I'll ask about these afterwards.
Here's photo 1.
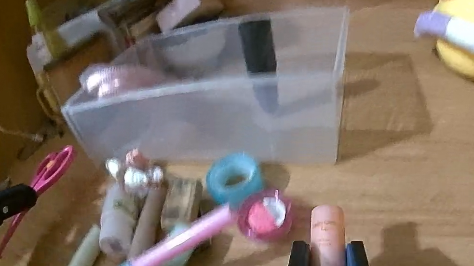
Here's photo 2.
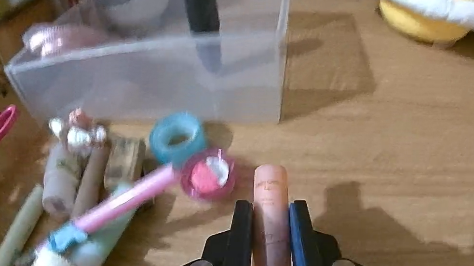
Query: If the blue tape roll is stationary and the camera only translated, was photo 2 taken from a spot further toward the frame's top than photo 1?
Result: no
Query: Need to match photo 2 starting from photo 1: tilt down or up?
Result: down
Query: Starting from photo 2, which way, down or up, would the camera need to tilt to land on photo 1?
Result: up
